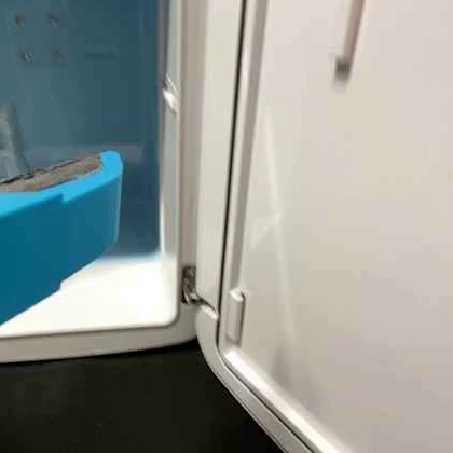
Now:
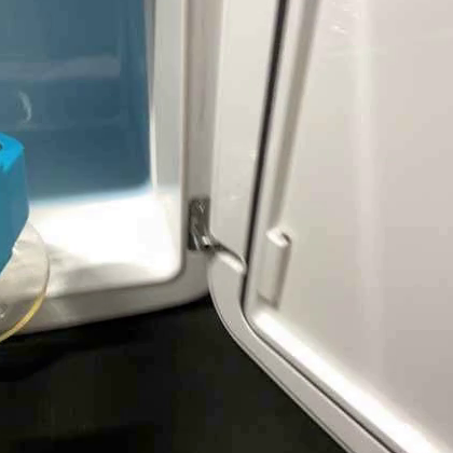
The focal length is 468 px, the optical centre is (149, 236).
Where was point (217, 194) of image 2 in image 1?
[200, 264]
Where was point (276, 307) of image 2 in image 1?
[239, 346]
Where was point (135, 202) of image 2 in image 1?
[147, 264]
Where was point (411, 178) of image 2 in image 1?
[303, 260]
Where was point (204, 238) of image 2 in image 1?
[192, 294]
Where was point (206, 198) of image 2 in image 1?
[194, 266]
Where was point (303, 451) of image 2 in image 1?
out of view
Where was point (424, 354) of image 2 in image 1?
[319, 375]
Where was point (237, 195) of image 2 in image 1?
[212, 264]
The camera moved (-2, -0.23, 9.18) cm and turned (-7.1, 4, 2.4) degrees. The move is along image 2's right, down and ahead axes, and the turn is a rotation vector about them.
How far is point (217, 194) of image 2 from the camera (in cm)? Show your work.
In image 1: (200, 264)
Lens distortion: small
Corrected for the turn = (200, 264) rotated by (7.1, -4, -2.4) degrees = (167, 204)
Parallax in x = 167 − 217 = -50 px
Pixels from centre = 167 − 149 = 18 px
Depth = (focal length × move right − pixels from centre × move ahead) ÷ parallax = (468 × (-2) − 18 × 9.18) ÷ (-50) = (-936 − 165.24) ÷ (-50) = -1101.24 ÷ (-50) = 22.0 cm
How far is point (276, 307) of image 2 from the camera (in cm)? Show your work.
In image 1: (239, 346)
Lens distortion: small
Corrected for the turn = (239, 346) rotated by (7.1, -4, -2.4) degrees = (207, 282)
Parallax in x = 207 − 276 = -69 px
Pixels from centre = 207 − 149 = 58 px
Depth = (focal length × move right − pixels from centre × move ahead) ÷ parallax = (468 × (-2) − 58 × 9.18) ÷ (-69) = (-936 − 532.44) ÷ (-69) = -1468.44 ÷ (-69) = 21.3 cm
